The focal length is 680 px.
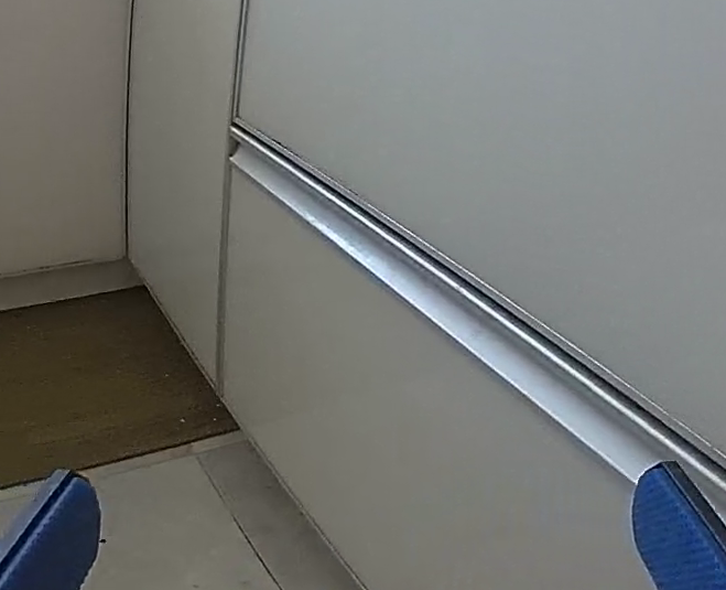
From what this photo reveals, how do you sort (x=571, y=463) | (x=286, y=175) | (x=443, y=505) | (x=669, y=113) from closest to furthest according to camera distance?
1. (x=669, y=113)
2. (x=571, y=463)
3. (x=443, y=505)
4. (x=286, y=175)

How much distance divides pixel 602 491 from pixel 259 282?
403 millimetres

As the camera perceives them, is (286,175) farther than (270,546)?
No

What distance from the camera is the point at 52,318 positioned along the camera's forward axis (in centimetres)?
102.0

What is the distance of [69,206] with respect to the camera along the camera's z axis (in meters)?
0.970

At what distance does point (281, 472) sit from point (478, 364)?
1.159 feet

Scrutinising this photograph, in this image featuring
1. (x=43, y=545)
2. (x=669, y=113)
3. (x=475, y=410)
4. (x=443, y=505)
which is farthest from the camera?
(x=443, y=505)

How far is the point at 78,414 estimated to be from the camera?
847mm

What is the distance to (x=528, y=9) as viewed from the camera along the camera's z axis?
321 mm

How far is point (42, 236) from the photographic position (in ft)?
3.176

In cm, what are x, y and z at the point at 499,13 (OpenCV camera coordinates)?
(7.3, -15.1, 33.8)

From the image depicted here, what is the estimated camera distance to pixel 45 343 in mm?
965

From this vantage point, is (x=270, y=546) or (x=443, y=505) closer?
(x=443, y=505)

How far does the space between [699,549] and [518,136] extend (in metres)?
0.288

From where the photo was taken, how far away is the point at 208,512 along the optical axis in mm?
746

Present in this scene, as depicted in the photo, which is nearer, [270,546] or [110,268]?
[270,546]

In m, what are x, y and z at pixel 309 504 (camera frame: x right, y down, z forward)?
(-0.052, 0.203, 0.638)

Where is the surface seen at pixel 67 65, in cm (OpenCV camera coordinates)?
(-42.1, -32.5, 86.5)

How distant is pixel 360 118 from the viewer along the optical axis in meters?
0.462

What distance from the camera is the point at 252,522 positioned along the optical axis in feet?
2.442

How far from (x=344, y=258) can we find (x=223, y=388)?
1.131 ft

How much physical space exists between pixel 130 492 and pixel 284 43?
1.747 feet

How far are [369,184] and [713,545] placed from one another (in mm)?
400
